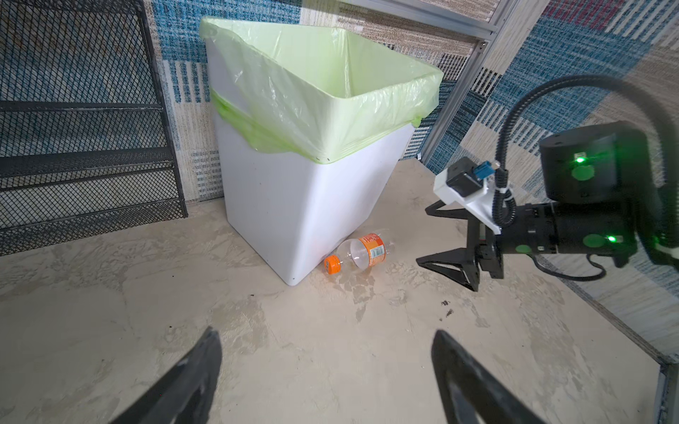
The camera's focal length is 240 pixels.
estimated depth of the point at (x=367, y=304):
42.8cm
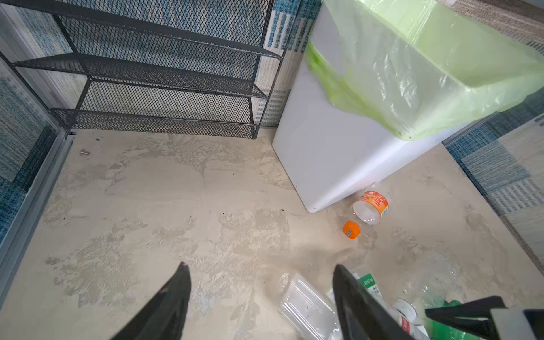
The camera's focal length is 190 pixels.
estimated depth of the point at (x=365, y=212):
42.6cm
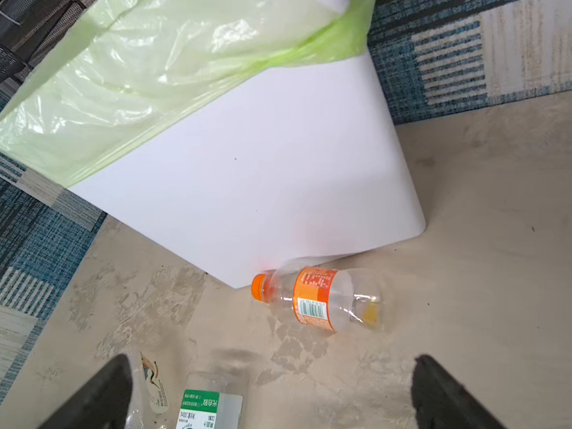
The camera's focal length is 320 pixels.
estimated depth of the point at (x=532, y=145):
35.2cm
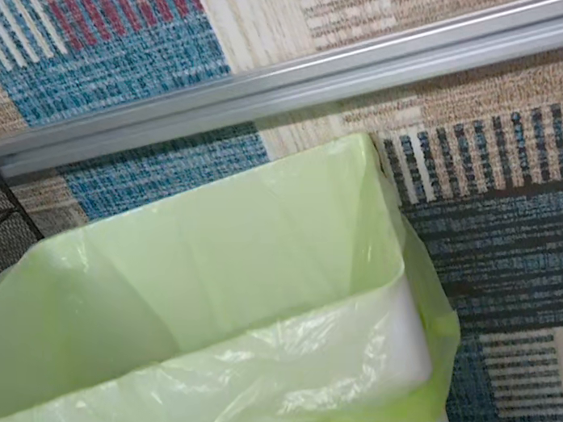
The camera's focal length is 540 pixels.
estimated depth of the point at (x=10, y=357):
41.5cm
